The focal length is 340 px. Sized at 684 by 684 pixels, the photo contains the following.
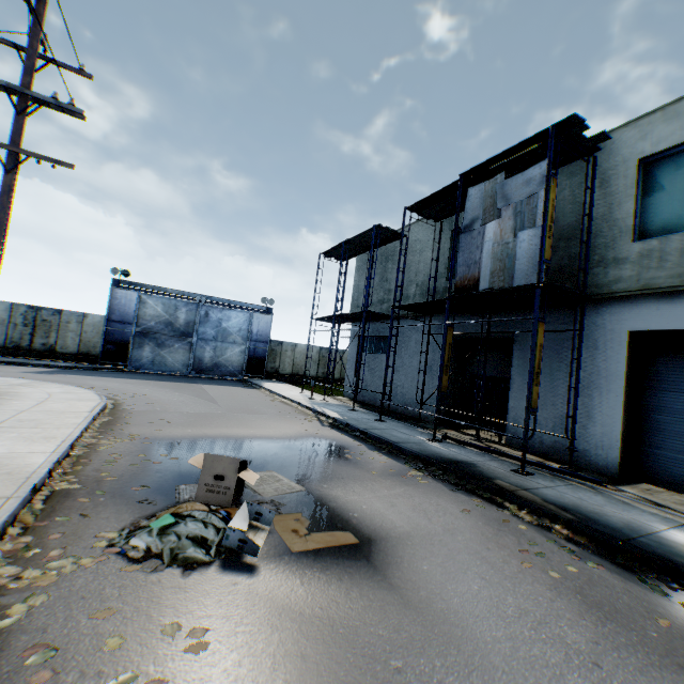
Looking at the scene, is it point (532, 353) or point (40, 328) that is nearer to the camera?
point (532, 353)

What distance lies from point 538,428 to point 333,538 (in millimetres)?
9171

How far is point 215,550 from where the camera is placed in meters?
3.96

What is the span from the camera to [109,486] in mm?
5301

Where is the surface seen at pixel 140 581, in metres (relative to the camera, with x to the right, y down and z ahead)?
(-1.95, 2.32, 3.31)

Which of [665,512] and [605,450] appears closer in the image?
[665,512]

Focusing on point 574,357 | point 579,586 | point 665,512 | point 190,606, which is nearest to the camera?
point 190,606

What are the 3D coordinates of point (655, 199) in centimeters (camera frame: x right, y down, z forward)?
(846, -385, 922)

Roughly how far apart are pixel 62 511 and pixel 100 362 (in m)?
23.1

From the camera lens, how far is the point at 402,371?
17.5 metres

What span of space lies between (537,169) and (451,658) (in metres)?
10.6

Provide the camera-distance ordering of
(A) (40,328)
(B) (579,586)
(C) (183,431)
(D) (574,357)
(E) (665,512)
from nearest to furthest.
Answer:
1. (B) (579,586)
2. (E) (665,512)
3. (C) (183,431)
4. (D) (574,357)
5. (A) (40,328)

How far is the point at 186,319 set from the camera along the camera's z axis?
26.1 metres

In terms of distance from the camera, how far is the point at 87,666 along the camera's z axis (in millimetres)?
2410

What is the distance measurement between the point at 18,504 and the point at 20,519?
180 mm

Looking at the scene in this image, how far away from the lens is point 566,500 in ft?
22.0

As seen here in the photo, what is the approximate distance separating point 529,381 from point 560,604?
557 centimetres

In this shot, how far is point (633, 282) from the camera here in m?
9.23

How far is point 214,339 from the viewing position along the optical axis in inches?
1067

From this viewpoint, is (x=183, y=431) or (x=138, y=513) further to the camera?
(x=183, y=431)

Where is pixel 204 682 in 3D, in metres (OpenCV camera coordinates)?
(-0.96, 2.39, 2.40)

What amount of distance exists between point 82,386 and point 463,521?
16000mm

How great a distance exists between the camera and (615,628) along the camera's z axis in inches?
136
